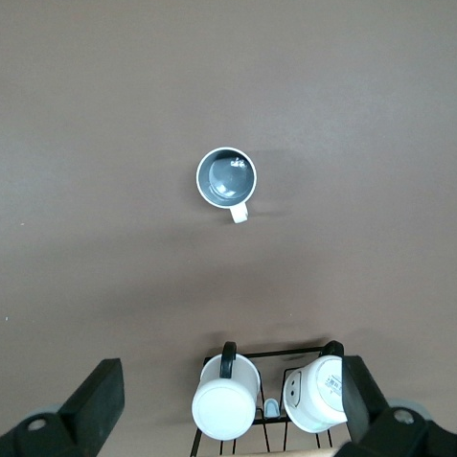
The real-world width of the cup @ column 223, row 404 is close to 7.9 cm.
At full length, the cup @ column 223, row 404 measures close to 11.9 cm.
